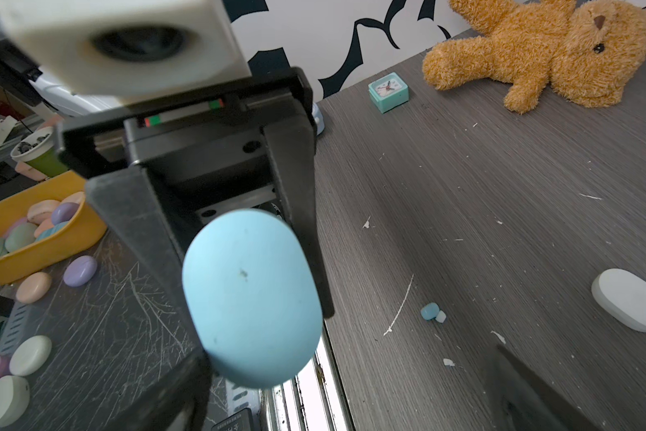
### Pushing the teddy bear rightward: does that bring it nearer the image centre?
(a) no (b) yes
a

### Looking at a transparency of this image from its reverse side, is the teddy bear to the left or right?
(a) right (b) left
b

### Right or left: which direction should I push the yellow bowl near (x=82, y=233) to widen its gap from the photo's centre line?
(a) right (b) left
b

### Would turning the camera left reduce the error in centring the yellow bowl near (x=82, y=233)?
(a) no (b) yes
b

